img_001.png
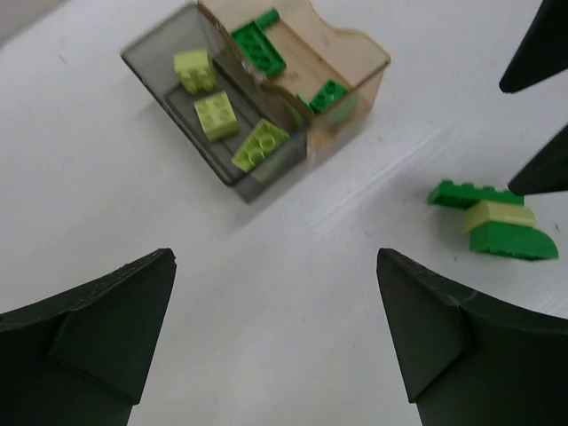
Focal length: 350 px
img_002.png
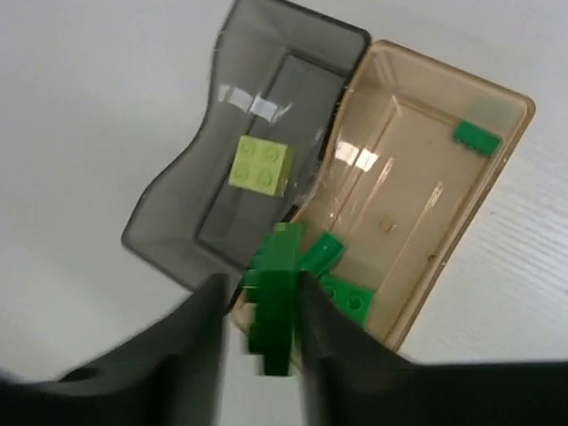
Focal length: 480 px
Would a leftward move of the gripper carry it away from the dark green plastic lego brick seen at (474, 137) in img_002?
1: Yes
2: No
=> 1
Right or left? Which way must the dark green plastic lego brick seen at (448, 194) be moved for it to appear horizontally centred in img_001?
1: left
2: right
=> 1
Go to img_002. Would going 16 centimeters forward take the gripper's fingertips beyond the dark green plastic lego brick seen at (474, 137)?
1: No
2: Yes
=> 2
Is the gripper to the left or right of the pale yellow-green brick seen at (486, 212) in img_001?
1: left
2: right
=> 1
